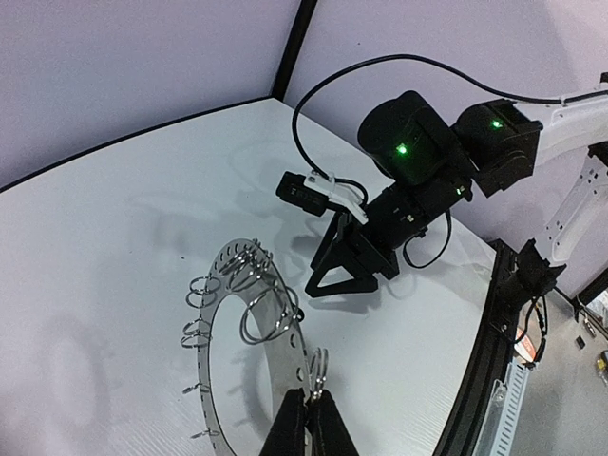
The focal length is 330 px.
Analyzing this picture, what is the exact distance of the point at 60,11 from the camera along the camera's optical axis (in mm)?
311

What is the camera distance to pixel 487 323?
488 mm

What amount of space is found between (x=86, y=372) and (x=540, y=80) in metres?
0.880

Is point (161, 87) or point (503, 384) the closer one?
point (503, 384)

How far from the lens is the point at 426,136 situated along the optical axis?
252 mm

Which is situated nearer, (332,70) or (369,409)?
(369,409)

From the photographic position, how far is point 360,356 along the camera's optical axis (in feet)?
1.274

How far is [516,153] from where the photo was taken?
250mm

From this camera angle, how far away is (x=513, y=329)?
1.617 ft

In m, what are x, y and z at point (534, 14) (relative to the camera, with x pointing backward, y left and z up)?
(-0.435, -0.476, 0.433)

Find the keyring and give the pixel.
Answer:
(293, 347)

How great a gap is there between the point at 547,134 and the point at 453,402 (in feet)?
1.157

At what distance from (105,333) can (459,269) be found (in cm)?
58.9

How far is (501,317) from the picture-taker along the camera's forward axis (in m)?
0.501

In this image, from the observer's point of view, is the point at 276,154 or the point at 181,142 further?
the point at 276,154

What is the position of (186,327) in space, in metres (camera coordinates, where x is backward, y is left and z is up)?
(-0.348, 0.127, -0.111)

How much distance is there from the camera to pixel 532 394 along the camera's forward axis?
403 millimetres

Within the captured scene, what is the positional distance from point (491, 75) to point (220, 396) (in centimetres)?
74.4
